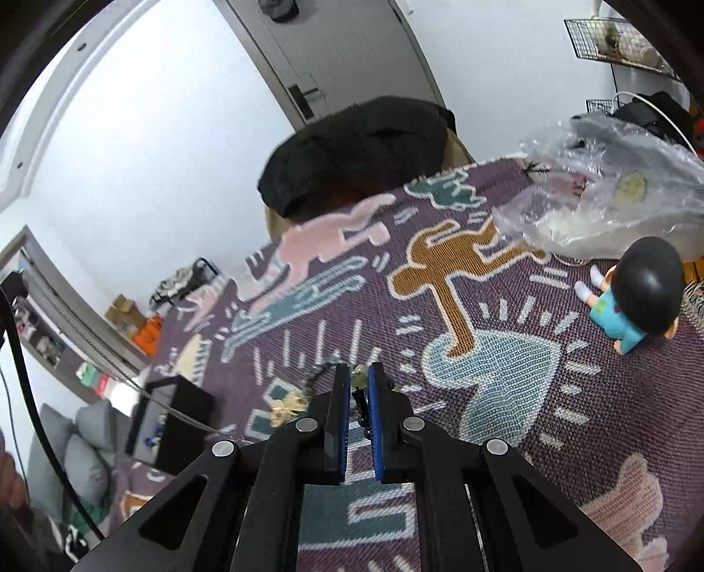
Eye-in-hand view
[request] Depth to point <257, 151>, please. Give it in cm. Return JSON.
[reply] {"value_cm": 134.8}
[request] Camera-to-point <191, 235> range in cm? Return JSON.
[reply] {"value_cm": 161.1}
[request] What's the distance from my viewpoint to point <336, 246> in cm? Return JSON.
[reply] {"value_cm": 40.5}
[request] Please tell me the depth of point <357, 269> as seen from the camera. Give it in cm. Return JSON.
[reply] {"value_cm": 34.0}
[request] Which is closer to where the photo was taken from, point <482, 372> or point <445, 86>? Return JSON.
[reply] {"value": "point <482, 372>"}
[request] Point <449, 166> — depth in cm? Return JSON.
[reply] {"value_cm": 49.2}
